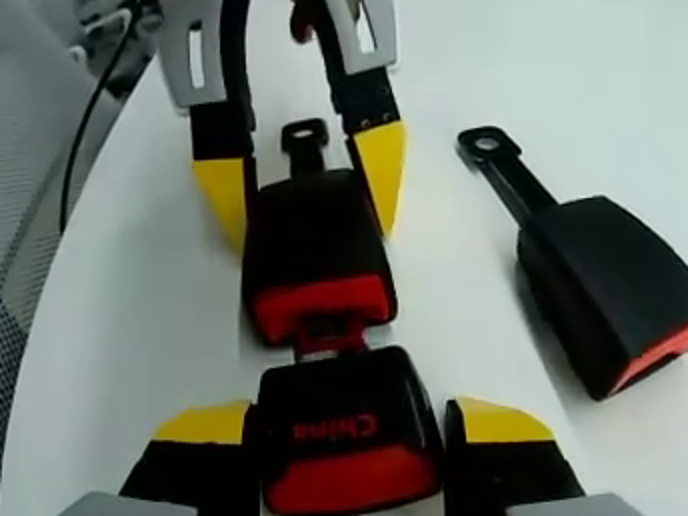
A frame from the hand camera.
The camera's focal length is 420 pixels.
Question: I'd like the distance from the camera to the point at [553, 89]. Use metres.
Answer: 0.253 m

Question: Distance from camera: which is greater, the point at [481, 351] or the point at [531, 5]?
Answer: the point at [531, 5]

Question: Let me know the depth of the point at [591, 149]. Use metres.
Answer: 0.205 m

